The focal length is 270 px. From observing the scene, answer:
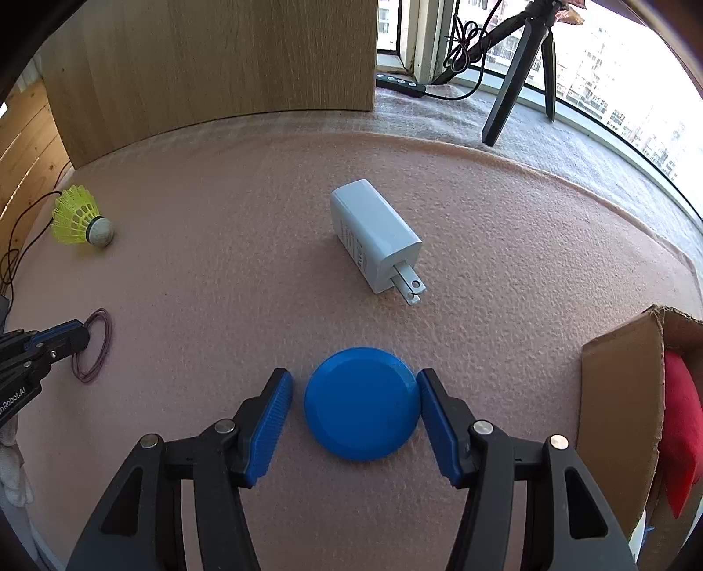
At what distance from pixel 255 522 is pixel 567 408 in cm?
17.8

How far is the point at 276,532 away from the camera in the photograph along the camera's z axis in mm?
93

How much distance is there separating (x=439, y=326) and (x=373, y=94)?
216mm

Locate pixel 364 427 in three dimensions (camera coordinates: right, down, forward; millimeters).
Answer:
(5, 49, 102)

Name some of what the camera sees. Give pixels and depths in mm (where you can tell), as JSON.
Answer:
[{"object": "cardboard box", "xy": [620, 403]}, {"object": "blue disc", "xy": [360, 402], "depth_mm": 105}, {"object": "white charger", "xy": [374, 239], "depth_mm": 110}]

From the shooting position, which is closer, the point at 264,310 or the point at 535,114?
the point at 264,310

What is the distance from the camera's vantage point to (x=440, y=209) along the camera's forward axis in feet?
0.52

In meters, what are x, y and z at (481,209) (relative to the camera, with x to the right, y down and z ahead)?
(0.087, -0.064, 0.159)

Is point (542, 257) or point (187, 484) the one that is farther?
point (542, 257)

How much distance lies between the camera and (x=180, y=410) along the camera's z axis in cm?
11.6

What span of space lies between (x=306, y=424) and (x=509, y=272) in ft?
0.46

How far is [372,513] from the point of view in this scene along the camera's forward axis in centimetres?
9.8

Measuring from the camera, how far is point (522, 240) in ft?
0.49

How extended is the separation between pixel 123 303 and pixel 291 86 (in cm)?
23.7

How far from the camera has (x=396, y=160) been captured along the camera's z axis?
0.580 ft

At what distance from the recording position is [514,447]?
0.07 meters

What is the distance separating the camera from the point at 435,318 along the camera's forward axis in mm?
133

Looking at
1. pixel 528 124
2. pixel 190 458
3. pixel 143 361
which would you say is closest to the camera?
pixel 190 458
